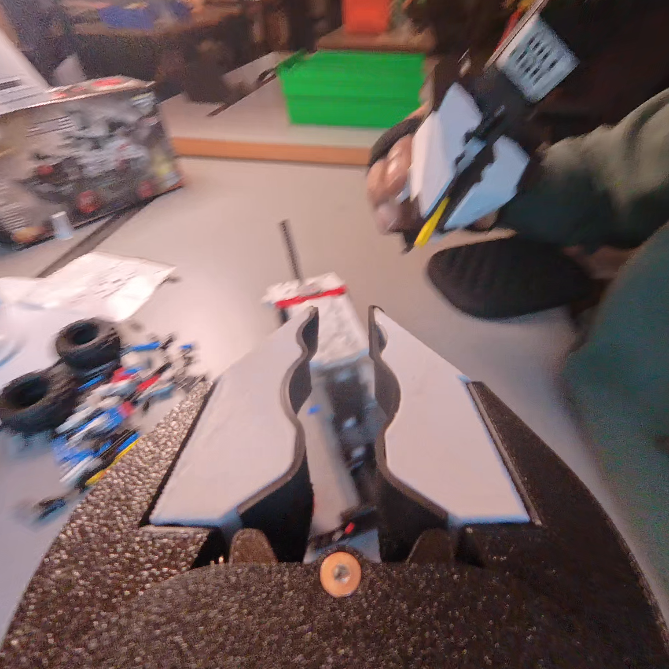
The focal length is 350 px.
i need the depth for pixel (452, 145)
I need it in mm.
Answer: 182 millimetres
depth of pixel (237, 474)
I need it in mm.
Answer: 71 millimetres
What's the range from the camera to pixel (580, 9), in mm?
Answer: 194 millimetres
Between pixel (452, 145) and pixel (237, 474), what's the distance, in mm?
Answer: 184 millimetres
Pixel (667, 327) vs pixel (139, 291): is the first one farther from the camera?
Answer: nope
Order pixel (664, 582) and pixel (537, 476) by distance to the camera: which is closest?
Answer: pixel (537, 476)
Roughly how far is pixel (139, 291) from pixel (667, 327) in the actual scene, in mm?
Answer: 491 millimetres
